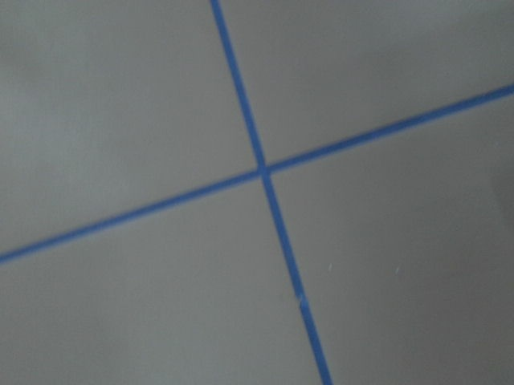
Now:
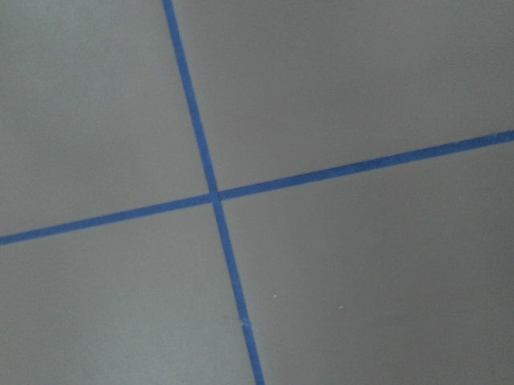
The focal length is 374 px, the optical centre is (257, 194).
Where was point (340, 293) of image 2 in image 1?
[398, 256]
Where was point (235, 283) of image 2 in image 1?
[289, 258]
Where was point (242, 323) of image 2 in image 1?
[299, 301]
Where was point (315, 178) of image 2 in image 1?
[360, 144]
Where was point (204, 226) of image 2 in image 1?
[253, 202]
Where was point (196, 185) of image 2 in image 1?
[243, 162]
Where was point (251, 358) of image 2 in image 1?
[312, 338]
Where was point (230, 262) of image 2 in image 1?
[282, 236]
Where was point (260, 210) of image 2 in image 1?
[309, 180]
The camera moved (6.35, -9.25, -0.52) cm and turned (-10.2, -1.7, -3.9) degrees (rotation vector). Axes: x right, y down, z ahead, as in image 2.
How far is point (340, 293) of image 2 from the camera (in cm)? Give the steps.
In image 1: (398, 256)
Lens distortion: small
Corrected for the turn = (398, 256) rotated by (10.2, 1.7, 3.9) degrees = (406, 199)
Parallax in y = 199 - 293 = -94 px
Pixels from centre = 199 - 194 = 5 px
Depth = (focal length × move down - pixels from centre × move ahead) / parallax = (374 × (-9.25) - 5 × (-0.52)) / (-94) = (-3459.5 - (-2.6)) / (-94) = -3456.9 / (-94) = 36.8 cm
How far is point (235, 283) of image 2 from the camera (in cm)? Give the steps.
In image 1: (289, 258)
Lens distortion: small
Corrected for the turn = (289, 258) rotated by (10.2, 1.7, 3.9) degrees = (298, 193)
Parallax in y = 193 - 283 = -90 px
Pixels from centre = 193 - 194 = -1 px
Depth = (focal length × move down - pixels from centre × move ahead) / parallax = (374 × (-9.25) - (-1) × (-0.52)) / (-90) = (-3459.5 - 0.52) / (-90) = -3460.02 / (-90) = 38.4 cm
